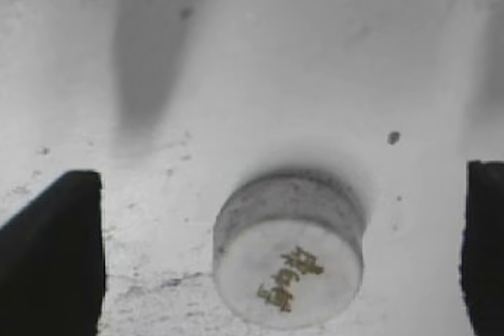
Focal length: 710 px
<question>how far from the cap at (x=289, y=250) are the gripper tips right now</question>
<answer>1.3 centimeters.</answer>
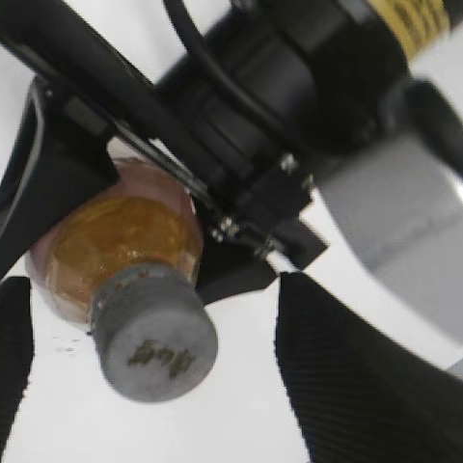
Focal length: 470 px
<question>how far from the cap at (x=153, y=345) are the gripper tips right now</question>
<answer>1.3 centimeters.</answer>
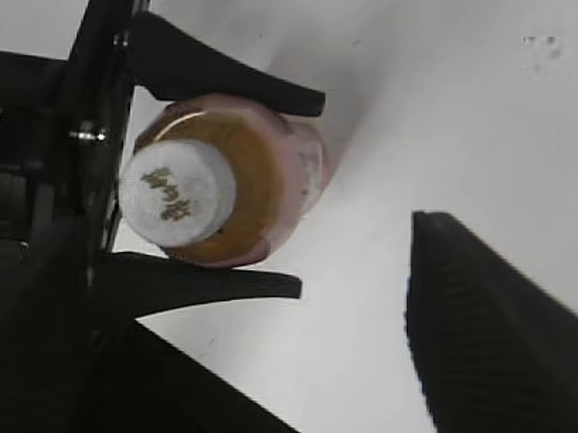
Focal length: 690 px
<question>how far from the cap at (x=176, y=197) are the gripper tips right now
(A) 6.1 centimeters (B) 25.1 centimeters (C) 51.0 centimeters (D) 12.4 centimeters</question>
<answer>(A) 6.1 centimeters</answer>
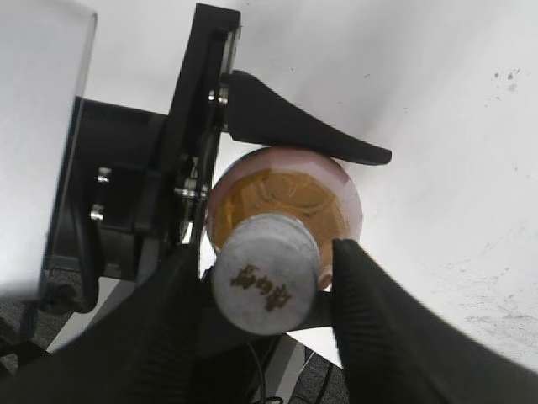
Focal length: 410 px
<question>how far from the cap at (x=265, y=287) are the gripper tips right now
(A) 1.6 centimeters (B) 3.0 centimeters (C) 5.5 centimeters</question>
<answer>(A) 1.6 centimeters</answer>
